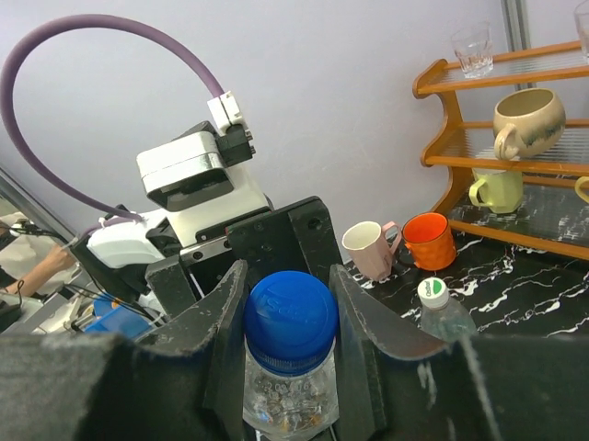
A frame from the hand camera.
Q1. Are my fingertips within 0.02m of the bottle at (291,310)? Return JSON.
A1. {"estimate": false}

